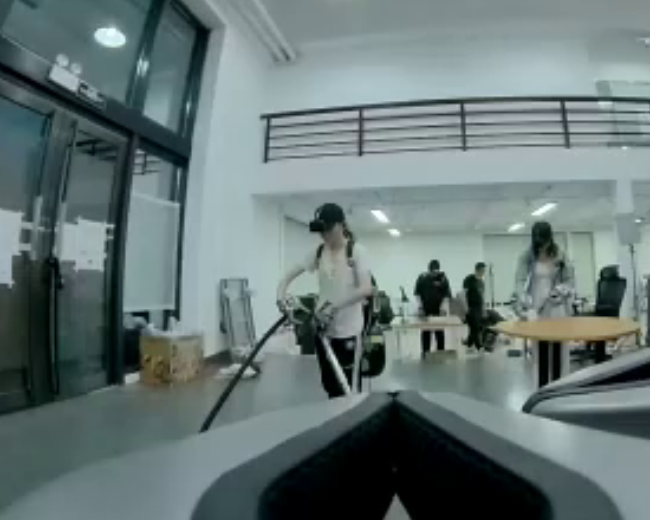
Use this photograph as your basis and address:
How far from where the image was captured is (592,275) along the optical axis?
5.985 metres

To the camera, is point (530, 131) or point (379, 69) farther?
point (379, 69)

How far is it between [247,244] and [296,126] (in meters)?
2.013

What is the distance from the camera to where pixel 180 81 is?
4.428 m

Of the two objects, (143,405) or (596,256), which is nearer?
(143,405)

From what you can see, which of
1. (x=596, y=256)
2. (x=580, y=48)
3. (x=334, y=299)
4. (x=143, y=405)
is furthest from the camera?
(x=596, y=256)

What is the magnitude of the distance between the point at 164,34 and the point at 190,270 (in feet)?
9.959

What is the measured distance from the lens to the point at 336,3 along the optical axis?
16.401 ft

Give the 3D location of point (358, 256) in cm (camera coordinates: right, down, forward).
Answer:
(20.1, -2.0, 218.5)

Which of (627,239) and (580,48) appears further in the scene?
(580,48)

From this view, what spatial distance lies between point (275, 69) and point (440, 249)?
453.8 centimetres

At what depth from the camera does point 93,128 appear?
3.164 meters

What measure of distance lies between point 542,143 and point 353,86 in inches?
120.52

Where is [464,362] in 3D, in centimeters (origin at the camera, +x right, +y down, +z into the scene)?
(181.6, 141.2, 446.8)

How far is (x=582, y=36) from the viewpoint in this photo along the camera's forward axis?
409.1 centimetres

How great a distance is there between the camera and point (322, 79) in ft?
17.796

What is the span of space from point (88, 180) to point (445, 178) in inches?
167.62

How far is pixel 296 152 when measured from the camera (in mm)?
5454

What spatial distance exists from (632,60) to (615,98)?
98.3 cm

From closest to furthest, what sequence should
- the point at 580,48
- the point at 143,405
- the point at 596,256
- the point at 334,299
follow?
the point at 334,299 → the point at 143,405 → the point at 580,48 → the point at 596,256

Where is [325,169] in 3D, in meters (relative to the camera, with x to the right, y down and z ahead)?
(-0.019, -1.349, 5.203)

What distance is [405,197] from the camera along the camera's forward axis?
520.4 centimetres

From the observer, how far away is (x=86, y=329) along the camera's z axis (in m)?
3.196
